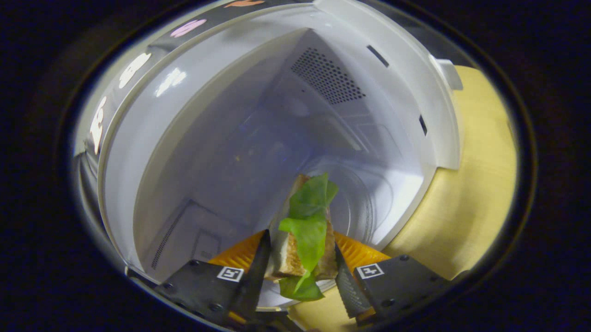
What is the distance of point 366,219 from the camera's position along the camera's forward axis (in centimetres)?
13.7

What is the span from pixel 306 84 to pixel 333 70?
4.2cm

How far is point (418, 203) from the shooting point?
124mm

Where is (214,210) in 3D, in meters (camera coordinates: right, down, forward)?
(-0.147, 0.085, 0.230)

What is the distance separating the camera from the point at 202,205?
218mm

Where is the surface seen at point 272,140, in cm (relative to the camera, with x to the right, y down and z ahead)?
(-4.3, -6.0, 26.8)

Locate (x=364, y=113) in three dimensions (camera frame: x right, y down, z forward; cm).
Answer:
(5.5, -5.0, 10.1)

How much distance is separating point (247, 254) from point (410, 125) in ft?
0.553

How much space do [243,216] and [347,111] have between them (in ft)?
0.844

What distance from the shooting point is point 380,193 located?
145 mm

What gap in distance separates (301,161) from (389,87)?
23.3 cm

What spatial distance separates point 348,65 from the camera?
0.064m

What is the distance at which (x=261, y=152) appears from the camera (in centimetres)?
26.2

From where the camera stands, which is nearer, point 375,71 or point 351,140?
point 375,71

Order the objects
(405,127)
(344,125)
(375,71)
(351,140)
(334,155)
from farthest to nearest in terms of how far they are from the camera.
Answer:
(334,155), (351,140), (344,125), (405,127), (375,71)

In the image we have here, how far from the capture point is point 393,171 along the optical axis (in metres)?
0.145

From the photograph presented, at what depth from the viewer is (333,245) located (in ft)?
0.332

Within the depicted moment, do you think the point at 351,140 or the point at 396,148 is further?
the point at 351,140

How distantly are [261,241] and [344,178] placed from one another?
0.145 m

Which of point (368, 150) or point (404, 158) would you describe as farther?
point (368, 150)

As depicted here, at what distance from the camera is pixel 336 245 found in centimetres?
10.2

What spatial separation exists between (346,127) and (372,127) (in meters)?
0.035

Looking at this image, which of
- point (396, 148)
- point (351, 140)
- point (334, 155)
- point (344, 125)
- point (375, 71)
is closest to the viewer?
point (375, 71)
